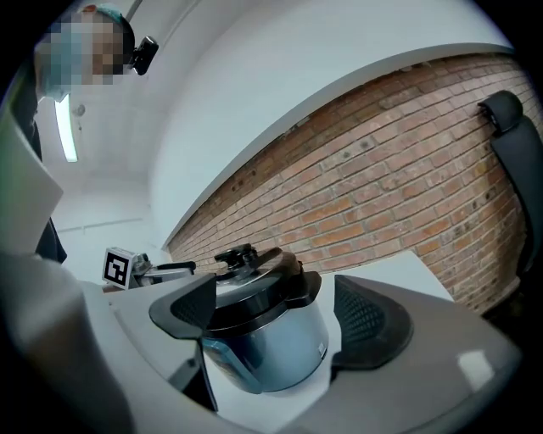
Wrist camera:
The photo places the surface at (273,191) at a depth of 65.2 centimeters.
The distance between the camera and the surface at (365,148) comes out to 40.7 centimeters.
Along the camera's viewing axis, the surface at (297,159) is 56.4 centimeters out.
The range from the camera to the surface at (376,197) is 41.4 centimeters.
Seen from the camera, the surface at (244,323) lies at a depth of 13.1 centimeters.
